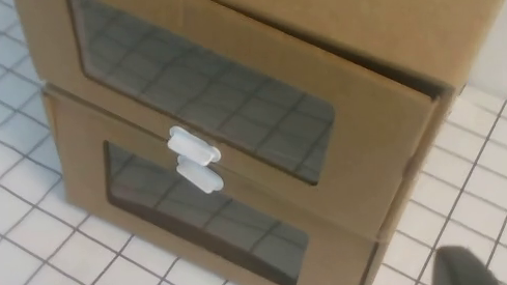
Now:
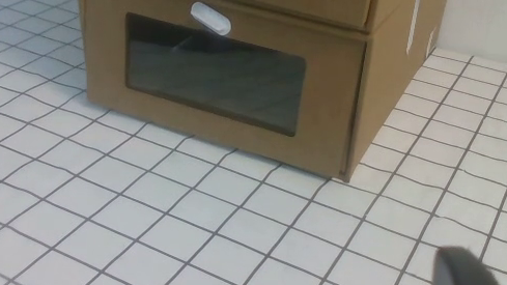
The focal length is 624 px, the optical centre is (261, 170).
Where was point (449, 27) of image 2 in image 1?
[482, 66]
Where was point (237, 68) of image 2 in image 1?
[232, 219]
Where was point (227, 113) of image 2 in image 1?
[221, 249]
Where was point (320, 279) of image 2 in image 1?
out of view
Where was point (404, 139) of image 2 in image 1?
[417, 255]
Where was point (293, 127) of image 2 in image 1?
[293, 283]
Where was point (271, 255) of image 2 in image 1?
out of view
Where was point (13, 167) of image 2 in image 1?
out of view
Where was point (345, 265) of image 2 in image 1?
out of view
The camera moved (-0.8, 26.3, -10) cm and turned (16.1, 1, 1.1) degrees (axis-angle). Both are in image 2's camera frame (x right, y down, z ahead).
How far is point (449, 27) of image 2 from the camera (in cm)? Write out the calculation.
Same point in image 1: (482, 66)
Lens distortion: small
With the camera's turn undone = (482, 66) rotated by (-16.1, -1, -1.1) degrees = (468, 239)
Shift in y = 239 - 27 = 212 px
Pixels from centre = 239 - 170 = 69 px
Depth = (focal length * move down - pixels from centre * move ahead) / shift = (624 * 26.3 - 69 * (-10)) / 212 = (16411.2 - (-690)) / 212 = 17101.2 / 212 = 80.7 cm
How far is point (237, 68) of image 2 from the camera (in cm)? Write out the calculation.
Same point in image 1: (232, 219)
Lens distortion: small
With the camera's turn undone = (232, 219) rotated by (-16.1, -1, -1.1) degrees = (222, 405)
Shift in y = 405 - 68 = 337 px
Pixels from centre = 405 - 170 = 235 px
Depth = (focal length * move down - pixels from centre * move ahead) / shift = (624 * 26.3 - 235 * (-10)) / 337 = (16411.2 - (-2350)) / 337 = 18761.2 / 337 = 55.7 cm
